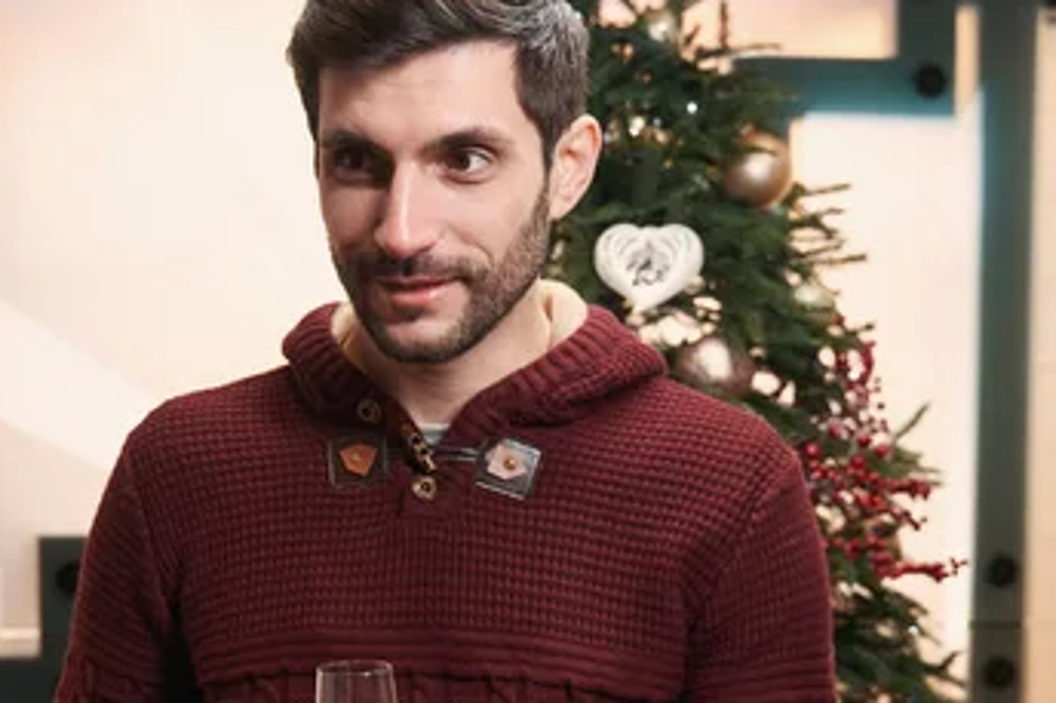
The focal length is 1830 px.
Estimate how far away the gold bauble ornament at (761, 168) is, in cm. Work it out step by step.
Endpoints: (756, 129), (756, 207)
Real size: about 11.7 cm
Apparent size = 207 - 129 = 78 px
Distance = focal length * real size / apparent size = 1830 * 11.7 / 78 = 274.5 cm
